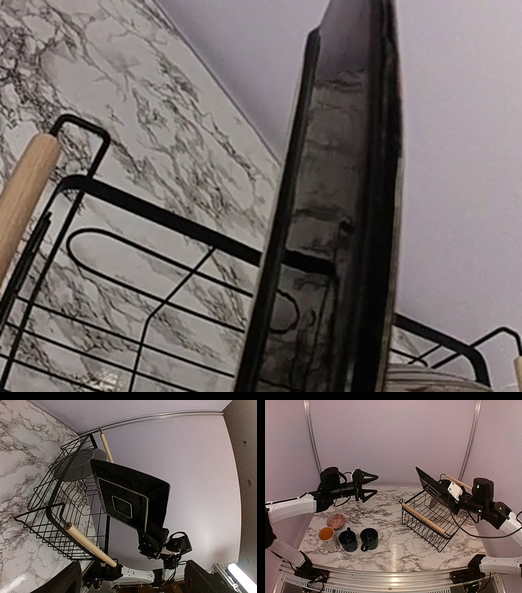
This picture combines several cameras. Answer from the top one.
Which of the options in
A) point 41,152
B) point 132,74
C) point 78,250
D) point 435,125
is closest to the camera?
point 41,152

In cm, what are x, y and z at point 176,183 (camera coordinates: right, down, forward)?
(-9.9, -1.5, 54.8)

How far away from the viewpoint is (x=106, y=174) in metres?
0.493

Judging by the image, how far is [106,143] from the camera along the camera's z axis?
492 mm

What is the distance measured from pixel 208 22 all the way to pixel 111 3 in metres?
0.160

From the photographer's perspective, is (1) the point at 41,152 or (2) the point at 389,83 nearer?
(2) the point at 389,83

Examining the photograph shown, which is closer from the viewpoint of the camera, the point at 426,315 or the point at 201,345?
the point at 201,345

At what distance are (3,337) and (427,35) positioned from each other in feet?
1.815

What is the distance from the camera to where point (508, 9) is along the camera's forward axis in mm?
468

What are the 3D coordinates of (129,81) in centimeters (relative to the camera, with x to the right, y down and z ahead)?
(-17.4, -15.1, 60.1)

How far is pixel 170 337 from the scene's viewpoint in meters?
0.428

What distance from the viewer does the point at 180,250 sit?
1.617ft

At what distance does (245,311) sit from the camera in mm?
497

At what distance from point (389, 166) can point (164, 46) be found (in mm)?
691

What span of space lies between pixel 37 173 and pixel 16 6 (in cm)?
47.9

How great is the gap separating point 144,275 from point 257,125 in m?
0.342

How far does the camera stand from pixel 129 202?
30.2cm

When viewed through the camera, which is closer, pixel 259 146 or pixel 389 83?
pixel 389 83

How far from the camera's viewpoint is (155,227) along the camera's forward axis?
0.492 metres

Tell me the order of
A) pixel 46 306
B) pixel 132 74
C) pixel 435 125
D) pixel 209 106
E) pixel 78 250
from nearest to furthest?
pixel 46 306, pixel 78 250, pixel 435 125, pixel 132 74, pixel 209 106

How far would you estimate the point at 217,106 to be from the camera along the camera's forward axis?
682mm

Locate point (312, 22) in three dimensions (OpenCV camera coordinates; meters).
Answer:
(0.073, -0.238, 0.624)

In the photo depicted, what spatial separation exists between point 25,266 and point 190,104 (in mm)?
449
